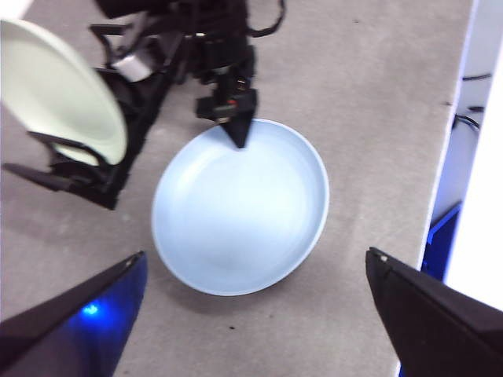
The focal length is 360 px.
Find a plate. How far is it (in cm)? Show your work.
Location: (240, 214)
Edge pixels: (173, 273), (306, 140)
Size in the image = sqrt((306 - 173)^2 + (273 - 140)^2) = 188 px
Physical size ≈ 20.0 cm
Depth = focal length * physical size / size in the image = 360 * 20.0 / 188 = 38.3 cm
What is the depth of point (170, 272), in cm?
40.8
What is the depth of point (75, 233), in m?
0.467
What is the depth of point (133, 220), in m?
0.447
